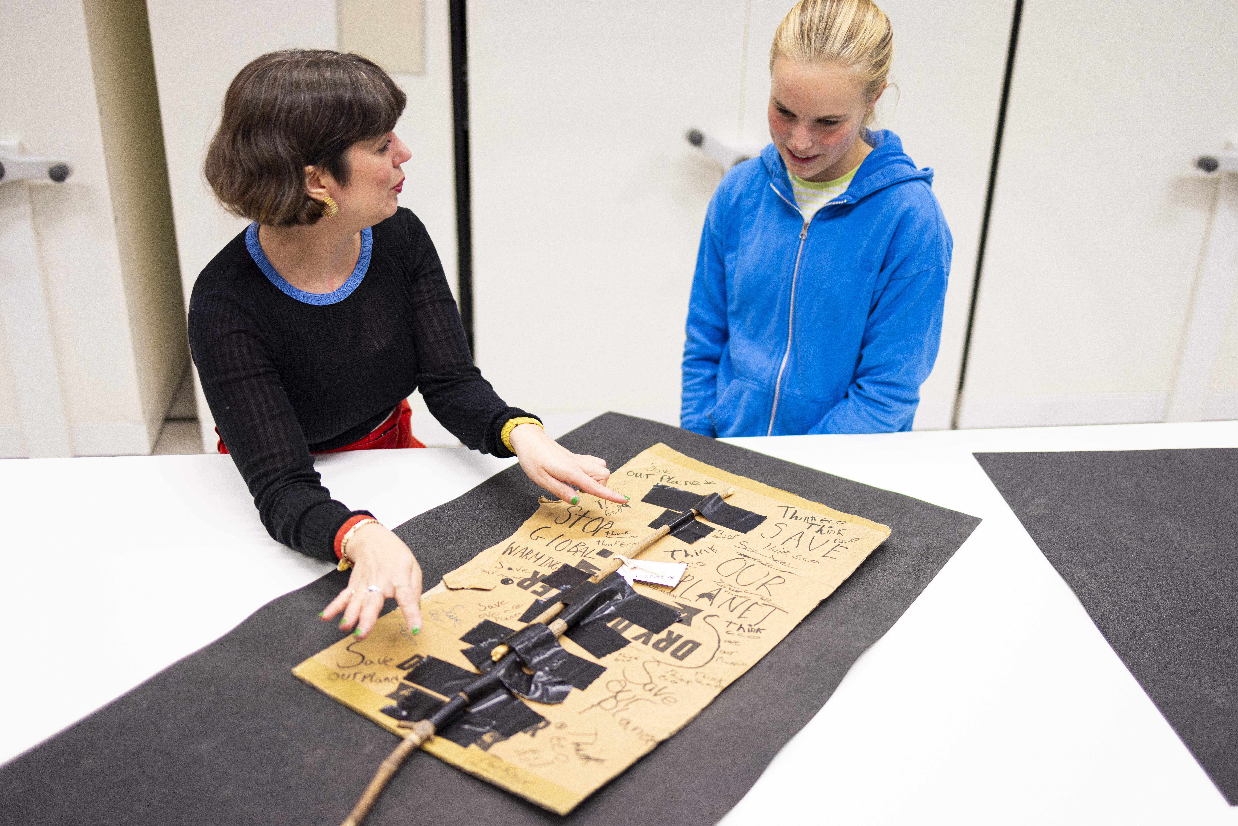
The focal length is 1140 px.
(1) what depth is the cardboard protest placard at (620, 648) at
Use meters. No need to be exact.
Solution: around 1.23 m
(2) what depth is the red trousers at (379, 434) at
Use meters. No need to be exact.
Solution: around 1.76 m
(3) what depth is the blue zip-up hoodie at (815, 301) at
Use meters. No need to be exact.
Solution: around 1.84 m
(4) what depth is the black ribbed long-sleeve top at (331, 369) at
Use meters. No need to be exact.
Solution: around 1.58 m
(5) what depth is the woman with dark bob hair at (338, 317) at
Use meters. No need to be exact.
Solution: around 1.58 m
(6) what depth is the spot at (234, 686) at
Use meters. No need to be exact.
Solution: around 1.16 m
